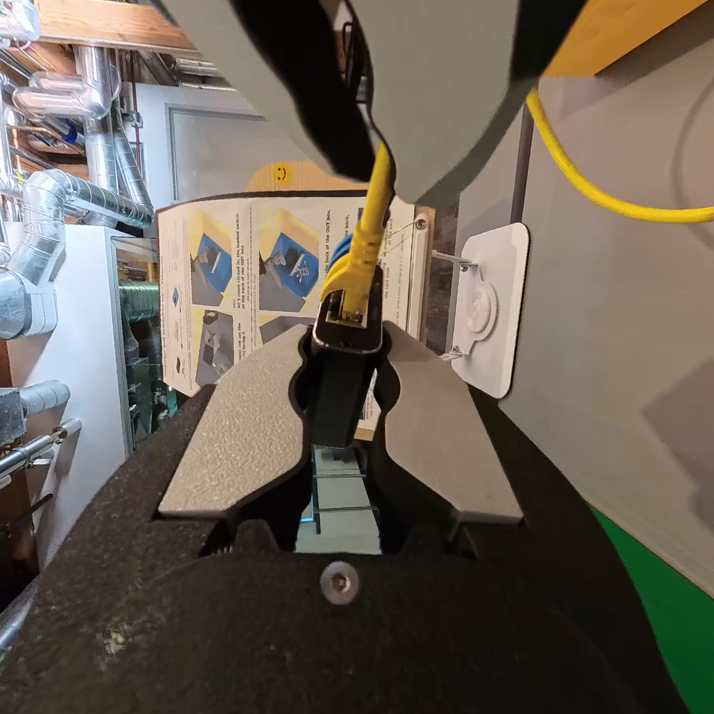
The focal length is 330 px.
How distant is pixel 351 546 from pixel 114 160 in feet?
13.902

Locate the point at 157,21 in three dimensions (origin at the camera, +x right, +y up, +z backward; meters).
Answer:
(-1.342, 2.260, -2.133)

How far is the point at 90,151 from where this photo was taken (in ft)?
8.871

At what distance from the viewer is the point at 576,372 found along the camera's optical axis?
333 millimetres

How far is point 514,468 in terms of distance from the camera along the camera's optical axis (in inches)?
2.89

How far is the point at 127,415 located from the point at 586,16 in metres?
3.247

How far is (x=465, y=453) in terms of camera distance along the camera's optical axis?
0.076 meters

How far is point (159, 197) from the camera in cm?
346.5

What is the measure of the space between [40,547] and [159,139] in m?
3.964

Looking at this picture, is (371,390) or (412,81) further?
(371,390)

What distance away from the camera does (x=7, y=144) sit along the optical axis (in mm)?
1978

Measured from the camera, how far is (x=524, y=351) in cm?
40.8

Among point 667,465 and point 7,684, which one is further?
point 667,465

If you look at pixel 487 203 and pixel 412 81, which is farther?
pixel 487 203

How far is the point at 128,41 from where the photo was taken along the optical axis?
7.091 ft

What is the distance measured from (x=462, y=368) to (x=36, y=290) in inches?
114.74

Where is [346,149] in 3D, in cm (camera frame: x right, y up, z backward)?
(-0.3, 5.5, -8.6)
